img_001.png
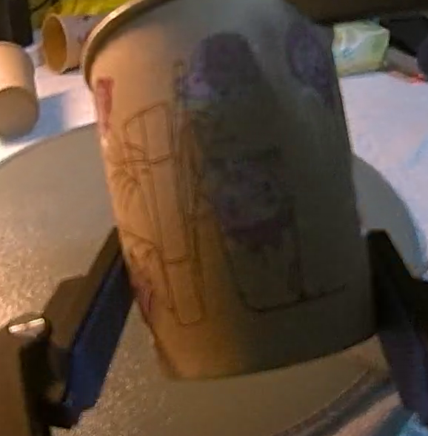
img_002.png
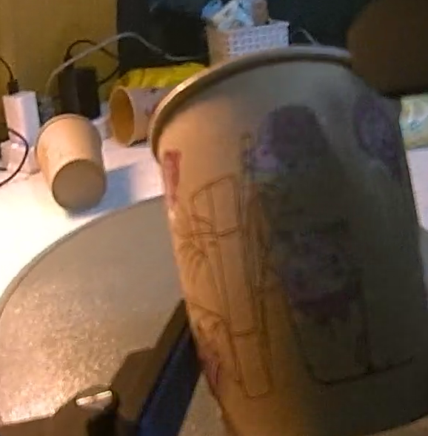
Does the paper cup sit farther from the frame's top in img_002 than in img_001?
Yes.

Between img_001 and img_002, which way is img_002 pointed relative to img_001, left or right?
Left.

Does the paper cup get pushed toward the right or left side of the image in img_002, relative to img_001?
Right.

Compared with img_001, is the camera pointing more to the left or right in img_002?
Left.

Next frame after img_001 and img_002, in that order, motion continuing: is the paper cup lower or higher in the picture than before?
Lower.

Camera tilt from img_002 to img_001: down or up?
Down.

